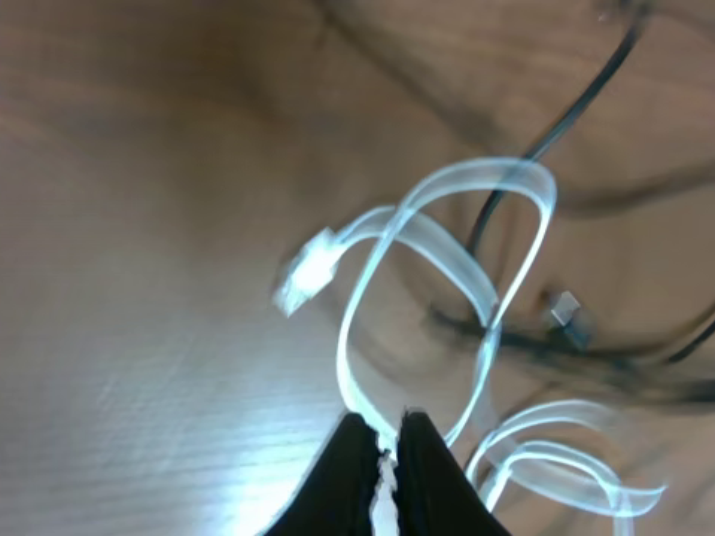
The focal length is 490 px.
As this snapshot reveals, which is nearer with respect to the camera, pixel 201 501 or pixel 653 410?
pixel 201 501

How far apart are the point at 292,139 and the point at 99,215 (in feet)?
0.26

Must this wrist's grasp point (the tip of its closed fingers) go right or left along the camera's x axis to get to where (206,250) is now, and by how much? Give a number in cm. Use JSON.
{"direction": "left", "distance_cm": 6.6}

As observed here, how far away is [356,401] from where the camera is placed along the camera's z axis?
0.720 ft

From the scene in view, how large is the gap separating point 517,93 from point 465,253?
8.1 centimetres

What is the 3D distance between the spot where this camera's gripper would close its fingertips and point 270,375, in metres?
0.12

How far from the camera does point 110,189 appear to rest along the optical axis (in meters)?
0.19

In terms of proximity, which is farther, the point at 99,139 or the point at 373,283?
the point at 373,283

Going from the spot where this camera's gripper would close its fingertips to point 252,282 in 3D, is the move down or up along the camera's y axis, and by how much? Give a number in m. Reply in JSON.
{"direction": "up", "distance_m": 0.028}

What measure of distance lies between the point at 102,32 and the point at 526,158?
18.6cm

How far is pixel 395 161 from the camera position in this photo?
215 millimetres

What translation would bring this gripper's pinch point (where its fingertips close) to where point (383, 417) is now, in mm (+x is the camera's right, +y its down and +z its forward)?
(7, 35, 128)

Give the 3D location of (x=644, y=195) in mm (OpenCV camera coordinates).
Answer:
(154, -39, 248)

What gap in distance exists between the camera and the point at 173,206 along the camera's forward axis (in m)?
0.20

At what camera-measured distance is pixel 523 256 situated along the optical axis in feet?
0.77

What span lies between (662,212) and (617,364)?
0.09m

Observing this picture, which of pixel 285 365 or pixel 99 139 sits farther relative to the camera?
pixel 285 365

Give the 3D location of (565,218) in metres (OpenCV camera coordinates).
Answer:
(0.105, -0.025, 0.238)

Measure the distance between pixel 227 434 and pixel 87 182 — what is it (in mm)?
114

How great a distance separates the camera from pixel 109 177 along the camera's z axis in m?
0.19

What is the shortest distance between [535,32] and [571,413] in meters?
0.19

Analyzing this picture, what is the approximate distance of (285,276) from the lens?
207 millimetres

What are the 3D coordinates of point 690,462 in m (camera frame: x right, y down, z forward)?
(0.198, 0.115, 0.272)

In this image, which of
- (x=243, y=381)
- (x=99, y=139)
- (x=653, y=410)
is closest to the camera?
(x=99, y=139)

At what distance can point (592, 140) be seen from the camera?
238 mm

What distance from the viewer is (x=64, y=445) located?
0.19 meters

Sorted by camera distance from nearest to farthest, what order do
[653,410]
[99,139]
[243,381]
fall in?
[99,139] → [243,381] → [653,410]
